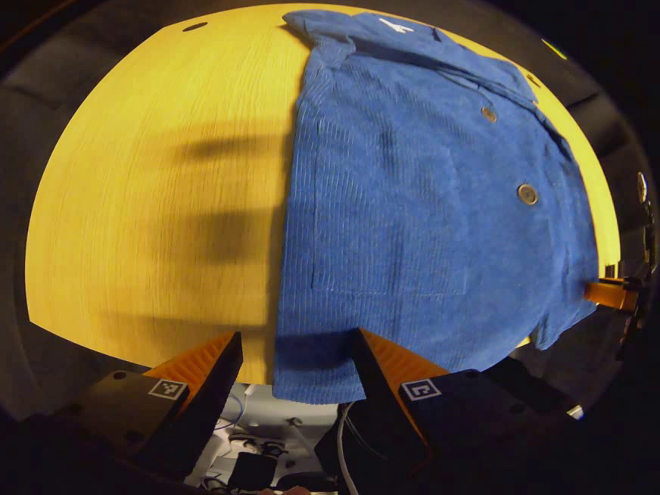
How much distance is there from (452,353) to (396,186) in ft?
0.507

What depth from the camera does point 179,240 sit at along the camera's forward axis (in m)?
0.143

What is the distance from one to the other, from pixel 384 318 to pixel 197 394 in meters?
0.126

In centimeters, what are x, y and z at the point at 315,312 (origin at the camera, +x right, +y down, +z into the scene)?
(-0.9, 4.7, 14.9)

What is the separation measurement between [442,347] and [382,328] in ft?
0.194

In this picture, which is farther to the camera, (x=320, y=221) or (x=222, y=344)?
(x=320, y=221)

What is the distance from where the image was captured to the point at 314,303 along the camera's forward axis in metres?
0.149

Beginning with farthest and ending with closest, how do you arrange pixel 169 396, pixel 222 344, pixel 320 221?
pixel 320 221, pixel 222 344, pixel 169 396

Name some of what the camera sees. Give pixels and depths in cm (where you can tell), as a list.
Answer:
- table (152,200): 14.2 cm
- collar (395,31)
- shirt (418,200): 17.2 cm

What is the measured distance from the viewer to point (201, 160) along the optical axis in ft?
0.495

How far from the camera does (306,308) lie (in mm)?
148

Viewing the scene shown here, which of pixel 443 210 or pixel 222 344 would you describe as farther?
pixel 443 210

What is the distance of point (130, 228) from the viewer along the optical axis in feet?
0.451

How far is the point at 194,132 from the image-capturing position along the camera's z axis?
153mm

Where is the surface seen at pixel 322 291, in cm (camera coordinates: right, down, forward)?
(-0.4, 3.2, 15.0)

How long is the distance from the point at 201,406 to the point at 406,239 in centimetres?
16.2

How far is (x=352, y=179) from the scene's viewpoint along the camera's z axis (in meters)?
0.161

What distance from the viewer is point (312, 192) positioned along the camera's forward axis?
0.509ft
